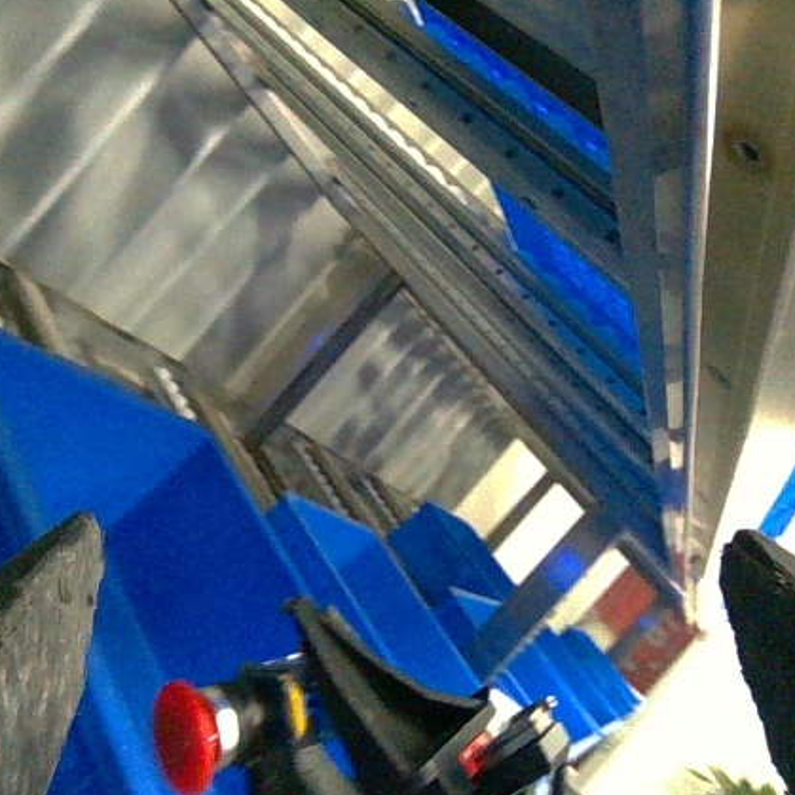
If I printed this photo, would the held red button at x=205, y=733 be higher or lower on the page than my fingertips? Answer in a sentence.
In the photo, the held red button at x=205, y=733 appears lower than the fingertips.

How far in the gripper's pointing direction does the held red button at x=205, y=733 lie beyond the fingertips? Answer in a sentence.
In the pointing direction, the distance still to close between the jaws and the held red button at x=205, y=733 is 0.105m.

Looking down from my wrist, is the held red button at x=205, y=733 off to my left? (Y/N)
Y

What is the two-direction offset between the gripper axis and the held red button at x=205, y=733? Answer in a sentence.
The alignment correction needed for the held red button at x=205, y=733 in the tool frame is 0.059m left and 0.193m down.

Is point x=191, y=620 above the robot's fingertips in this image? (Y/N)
N.

